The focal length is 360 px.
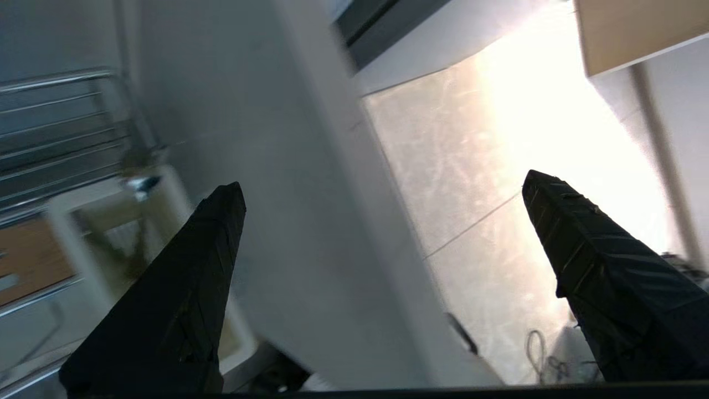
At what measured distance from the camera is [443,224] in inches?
45.39

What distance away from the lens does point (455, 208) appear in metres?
1.182

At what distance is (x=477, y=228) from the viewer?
121.0 cm

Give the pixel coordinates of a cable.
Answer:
[539,349]

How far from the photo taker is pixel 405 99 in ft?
3.763

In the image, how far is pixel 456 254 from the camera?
1.162 metres

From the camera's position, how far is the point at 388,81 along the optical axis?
983 millimetres

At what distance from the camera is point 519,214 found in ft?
4.200
